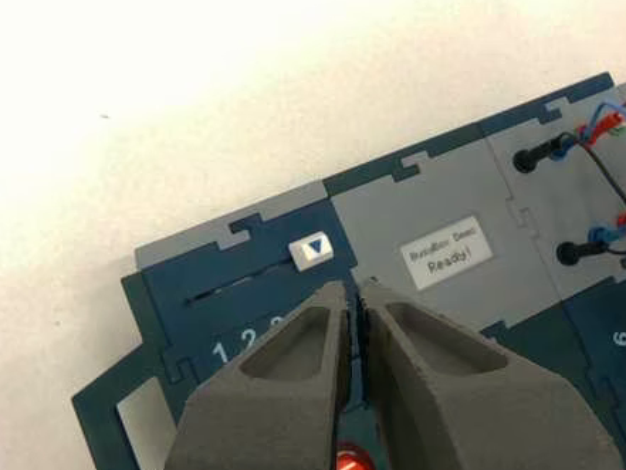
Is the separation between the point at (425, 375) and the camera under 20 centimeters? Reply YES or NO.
YES
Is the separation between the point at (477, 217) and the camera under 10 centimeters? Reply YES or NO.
NO
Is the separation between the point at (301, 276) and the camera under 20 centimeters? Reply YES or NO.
NO
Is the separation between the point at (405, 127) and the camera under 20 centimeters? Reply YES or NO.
NO
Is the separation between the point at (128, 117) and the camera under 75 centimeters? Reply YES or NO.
YES
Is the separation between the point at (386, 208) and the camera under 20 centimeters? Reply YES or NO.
NO
